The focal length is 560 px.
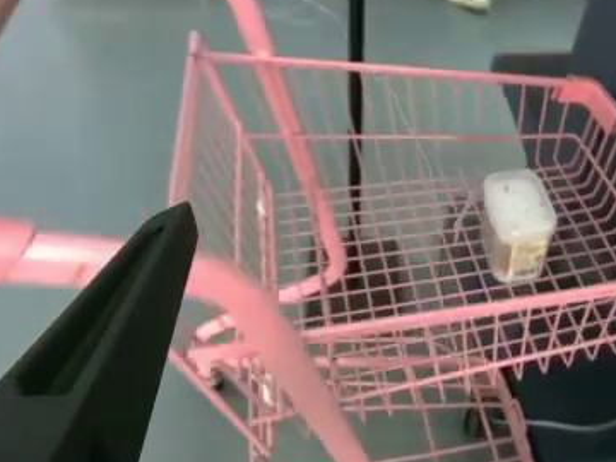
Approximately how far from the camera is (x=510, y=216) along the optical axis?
545 millimetres

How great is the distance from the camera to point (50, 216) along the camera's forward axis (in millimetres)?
1555

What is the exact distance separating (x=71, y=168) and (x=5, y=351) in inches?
23.43

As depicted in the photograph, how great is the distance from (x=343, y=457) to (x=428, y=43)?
6.450 feet

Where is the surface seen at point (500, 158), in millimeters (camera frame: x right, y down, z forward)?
(599, -225, 1704)

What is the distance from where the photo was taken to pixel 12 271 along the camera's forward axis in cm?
26.9

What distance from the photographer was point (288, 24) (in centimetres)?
229.7

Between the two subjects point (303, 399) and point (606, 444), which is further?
point (606, 444)

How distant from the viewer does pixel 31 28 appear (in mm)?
2175

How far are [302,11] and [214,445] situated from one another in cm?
184.9

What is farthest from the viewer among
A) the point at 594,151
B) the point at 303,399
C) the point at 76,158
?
the point at 76,158

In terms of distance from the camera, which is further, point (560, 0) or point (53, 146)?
point (560, 0)

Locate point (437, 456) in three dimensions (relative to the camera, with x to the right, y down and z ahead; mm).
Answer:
(237, 412, 997)

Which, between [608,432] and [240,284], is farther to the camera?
[608,432]

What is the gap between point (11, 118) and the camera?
182.3cm

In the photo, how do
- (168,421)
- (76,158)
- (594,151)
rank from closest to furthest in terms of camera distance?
(594,151) → (168,421) → (76,158)

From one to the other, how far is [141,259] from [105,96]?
194.1 cm

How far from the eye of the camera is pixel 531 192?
562mm

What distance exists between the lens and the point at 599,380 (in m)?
1.013

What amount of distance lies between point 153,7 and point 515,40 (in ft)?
4.690

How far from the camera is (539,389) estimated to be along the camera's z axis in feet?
3.286

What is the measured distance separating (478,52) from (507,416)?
1.576 m

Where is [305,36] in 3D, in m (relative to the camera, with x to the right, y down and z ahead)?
(-0.003, -0.754, 2.239)
